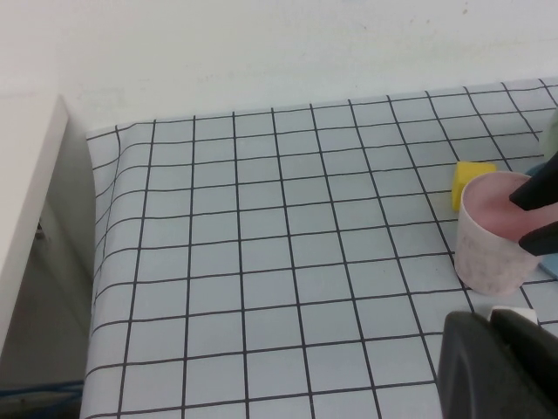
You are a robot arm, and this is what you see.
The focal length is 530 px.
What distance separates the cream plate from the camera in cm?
I can't spot any cream plate.
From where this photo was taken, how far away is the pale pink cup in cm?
43cm.
